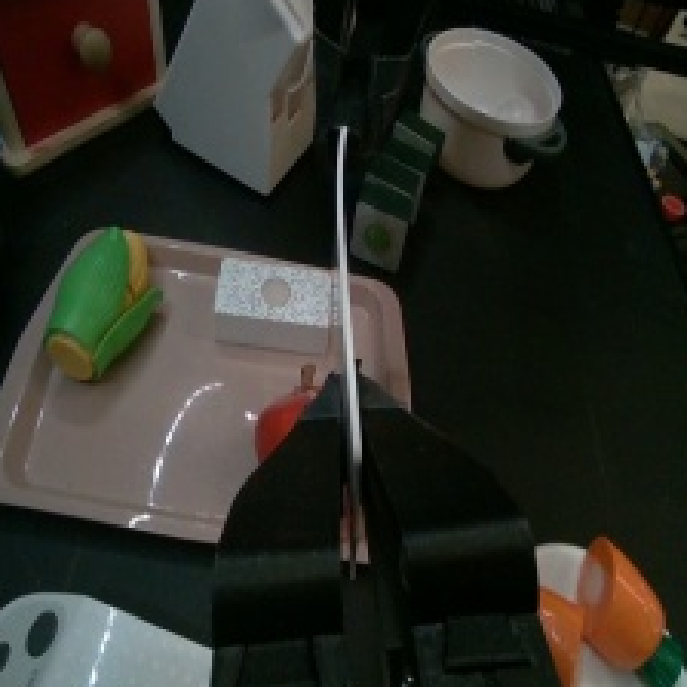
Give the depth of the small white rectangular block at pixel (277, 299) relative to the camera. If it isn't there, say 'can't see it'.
294 millimeters

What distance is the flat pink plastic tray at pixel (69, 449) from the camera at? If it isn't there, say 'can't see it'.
256 millimeters

